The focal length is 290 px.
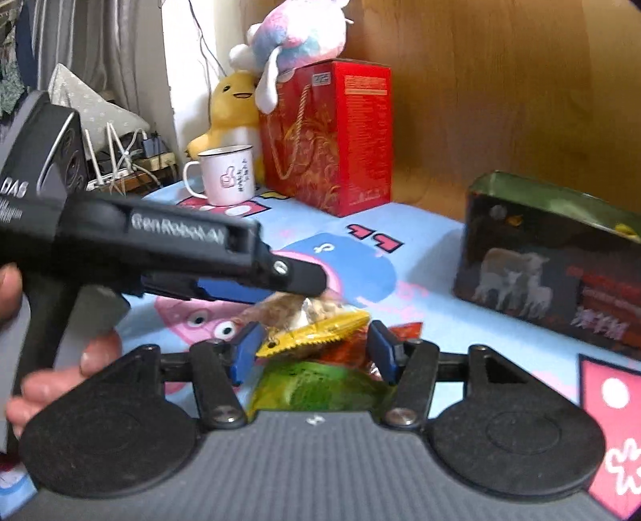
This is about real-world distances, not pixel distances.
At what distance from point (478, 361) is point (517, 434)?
0.118ft

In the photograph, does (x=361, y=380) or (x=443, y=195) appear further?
(x=443, y=195)

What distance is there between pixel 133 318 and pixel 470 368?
244 millimetres

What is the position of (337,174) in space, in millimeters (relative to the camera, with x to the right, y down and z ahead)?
(31, -100, 351)

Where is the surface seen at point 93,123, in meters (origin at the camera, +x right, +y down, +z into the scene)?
(-0.586, -0.359, 0.581)

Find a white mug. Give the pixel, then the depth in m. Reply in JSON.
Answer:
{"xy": [226, 174], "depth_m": 0.423}

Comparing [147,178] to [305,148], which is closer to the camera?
[305,148]

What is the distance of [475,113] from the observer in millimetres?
301

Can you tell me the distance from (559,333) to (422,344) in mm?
158

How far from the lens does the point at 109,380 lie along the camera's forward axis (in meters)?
0.061

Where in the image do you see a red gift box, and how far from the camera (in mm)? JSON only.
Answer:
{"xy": [336, 132], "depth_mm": 325}

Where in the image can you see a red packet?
(400, 332)

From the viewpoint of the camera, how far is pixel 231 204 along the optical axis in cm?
44.6

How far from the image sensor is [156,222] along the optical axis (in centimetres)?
8.8

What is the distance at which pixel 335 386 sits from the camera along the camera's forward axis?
13.5cm

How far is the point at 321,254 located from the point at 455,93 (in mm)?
269

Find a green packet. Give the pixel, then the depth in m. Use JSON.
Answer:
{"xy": [320, 384], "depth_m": 0.138}

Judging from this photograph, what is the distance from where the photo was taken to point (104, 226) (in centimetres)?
8.0

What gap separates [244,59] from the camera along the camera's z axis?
1.313ft

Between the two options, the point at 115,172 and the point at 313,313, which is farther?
the point at 115,172

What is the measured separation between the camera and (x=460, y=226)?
1.083ft

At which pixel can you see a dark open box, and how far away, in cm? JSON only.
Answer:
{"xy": [552, 273], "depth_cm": 15.1}
